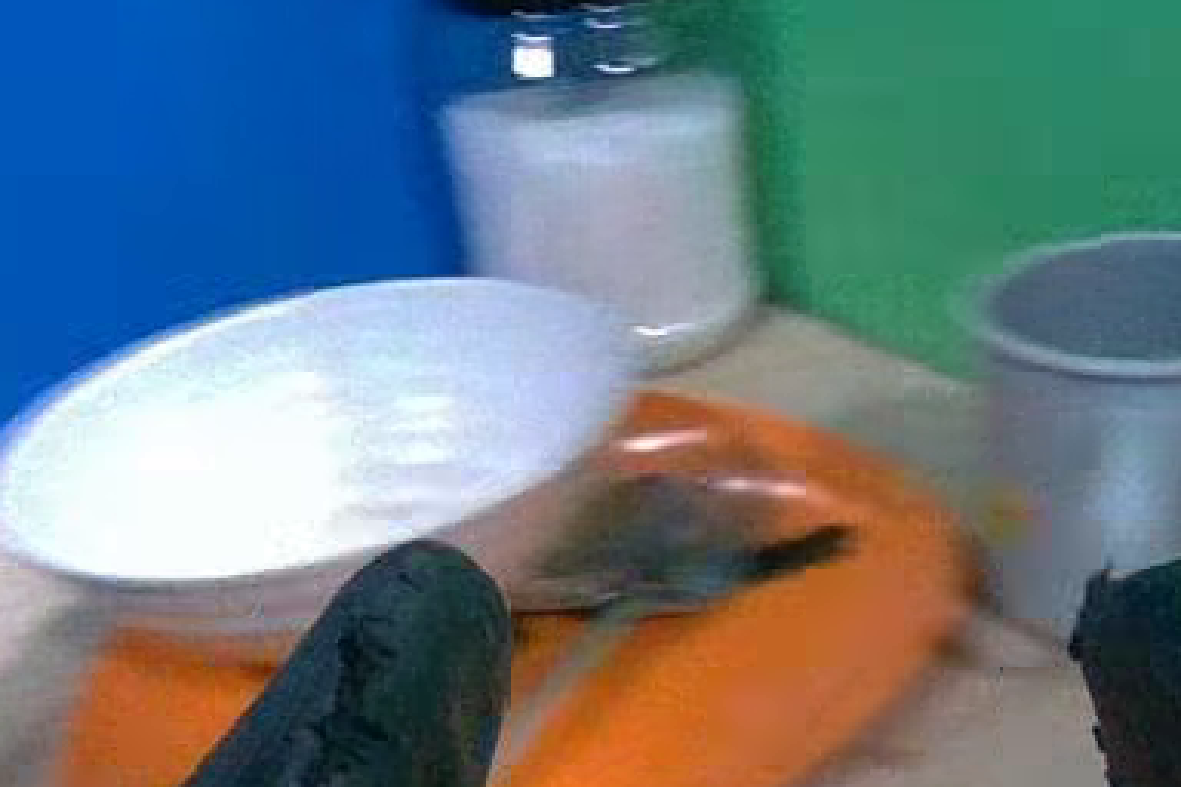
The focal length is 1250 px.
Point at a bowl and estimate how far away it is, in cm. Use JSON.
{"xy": [210, 474], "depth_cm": 36.0}
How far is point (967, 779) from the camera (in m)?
0.280
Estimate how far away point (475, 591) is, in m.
0.096
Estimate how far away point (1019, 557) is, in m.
0.298
